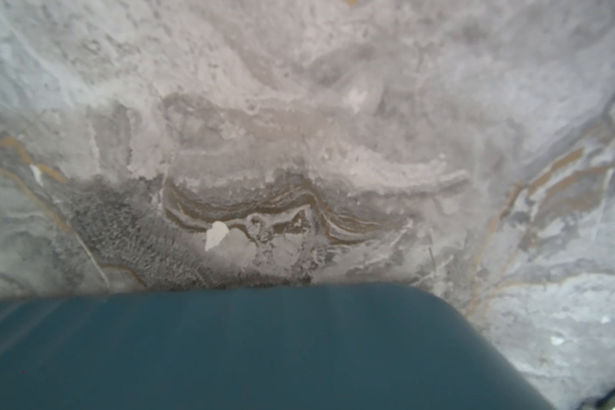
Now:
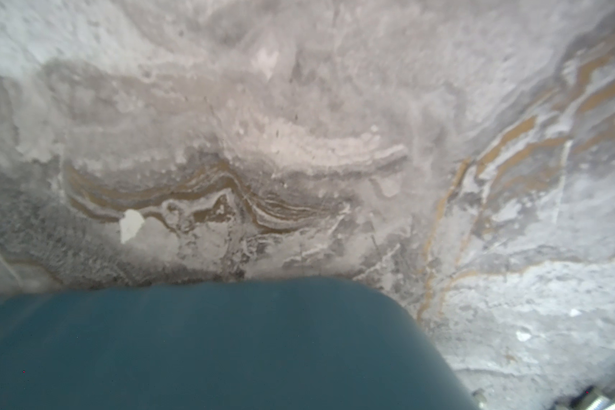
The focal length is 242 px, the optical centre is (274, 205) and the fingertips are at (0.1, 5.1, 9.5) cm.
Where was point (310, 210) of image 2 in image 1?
[377, 224]
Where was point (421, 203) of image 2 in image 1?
[476, 220]
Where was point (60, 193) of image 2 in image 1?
[158, 206]
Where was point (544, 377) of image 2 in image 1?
[573, 379]
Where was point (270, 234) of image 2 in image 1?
[339, 245]
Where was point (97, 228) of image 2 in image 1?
[186, 237]
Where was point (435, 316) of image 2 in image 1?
[478, 321]
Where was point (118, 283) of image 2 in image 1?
[196, 286]
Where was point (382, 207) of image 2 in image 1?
[441, 223]
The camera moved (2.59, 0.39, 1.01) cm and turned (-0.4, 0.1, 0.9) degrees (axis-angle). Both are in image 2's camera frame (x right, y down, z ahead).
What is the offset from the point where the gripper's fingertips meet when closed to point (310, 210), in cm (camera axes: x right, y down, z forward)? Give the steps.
Match in image 1: (377, 224)
Lens distortion: small
Without the rotation = (377, 224) rotated by (0.4, -0.1, -0.9) degrees = (377, 221)
Disparity in x = 377 - 310 = 67 px
Pixels from centre = 377 - 274 = 103 px
Depth = (focal length * move right - pixels from centre * move ahead) / disparity = (242 * 2.59 - 103 * 1.01) / 67 = (626.78 - 104.03) / 67 = 522.75 / 67 = 7.8 cm
Right of the camera = (x - centre x) * depth / focal length = (310 - 274) * 7.8 / 242 = 1.2 cm
Down from the camera = (y - centre y) * depth / focal length = (210 - 205) * 7.8 / 242 = 0.2 cm
From the fingertips = (right, down, depth) - fingertips = (1.2, 0.2, 7.8) - (0.1, 5.1, 9.5) = (1.1, -4.9, -1.7) cm
Between the fingers? no
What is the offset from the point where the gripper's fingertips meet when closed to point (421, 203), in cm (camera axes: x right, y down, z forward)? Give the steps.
Match in image 1: (476, 220)
Lens distortion: small
Without the rotation = (476, 220) rotated by (0.4, -0.1, -0.9) degrees = (475, 215)
Disparity in x = 475 - 421 = 54 px
Pixels from centre = 475 - 274 = 201 px
Depth = (focal length * move right - pixels from centre * move ahead) / disparity = (242 * 2.59 - 201 * 1.01) / 54 = (626.78 - 203.01) / 54 = 423.77 / 54 = 7.8 cm
Right of the camera = (x - centre x) * depth / focal length = (421 - 274) * 7.8 / 242 = 4.7 cm
Down from the camera = (y - centre y) * depth / focal length = (203 - 205) * 7.8 / 242 = -0.1 cm
From the fingertips = (right, down, depth) - fingertips = (4.7, -0.1, 7.8) - (0.1, 5.1, 9.5) = (4.6, -5.2, -1.7) cm
Between the fingers? no
